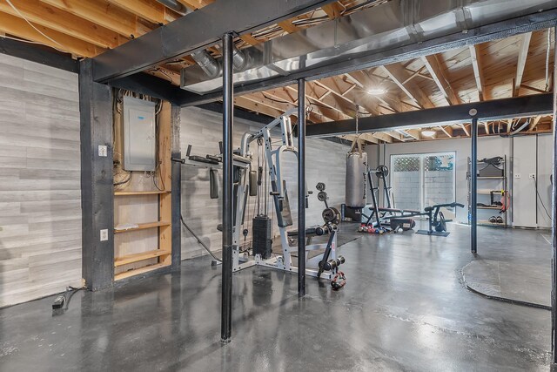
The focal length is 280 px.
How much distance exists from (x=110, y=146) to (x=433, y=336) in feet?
12.3

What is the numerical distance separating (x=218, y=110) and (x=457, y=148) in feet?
24.3

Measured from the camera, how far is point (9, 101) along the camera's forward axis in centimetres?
274

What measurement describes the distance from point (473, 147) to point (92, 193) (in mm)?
5768

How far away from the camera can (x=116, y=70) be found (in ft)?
9.53

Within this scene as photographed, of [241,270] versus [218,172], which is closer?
[241,270]

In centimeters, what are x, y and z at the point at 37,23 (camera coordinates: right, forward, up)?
(-228, 271, 154)

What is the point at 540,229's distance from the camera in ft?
24.8

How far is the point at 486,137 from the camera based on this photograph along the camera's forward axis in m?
8.23

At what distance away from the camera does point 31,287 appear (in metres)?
2.89

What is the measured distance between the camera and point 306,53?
254 cm

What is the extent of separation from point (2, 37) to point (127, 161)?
159 centimetres

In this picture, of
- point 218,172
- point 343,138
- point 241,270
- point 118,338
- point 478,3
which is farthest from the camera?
point 343,138

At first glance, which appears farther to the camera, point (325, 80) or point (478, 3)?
point (325, 80)

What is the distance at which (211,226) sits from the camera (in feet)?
16.4

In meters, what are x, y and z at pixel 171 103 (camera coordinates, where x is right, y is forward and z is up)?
(-1.53, 4.05, 1.17)

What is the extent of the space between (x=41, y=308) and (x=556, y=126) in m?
4.46

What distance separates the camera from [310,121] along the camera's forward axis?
668cm

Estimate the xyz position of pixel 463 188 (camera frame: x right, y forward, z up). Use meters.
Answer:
(5.55, 8.55, -0.08)

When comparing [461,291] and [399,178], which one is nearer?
[461,291]

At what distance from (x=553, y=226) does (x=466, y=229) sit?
20.8 feet

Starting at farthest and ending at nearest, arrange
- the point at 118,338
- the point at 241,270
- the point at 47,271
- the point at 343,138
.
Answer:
the point at 343,138 → the point at 241,270 → the point at 47,271 → the point at 118,338

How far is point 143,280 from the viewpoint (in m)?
3.61
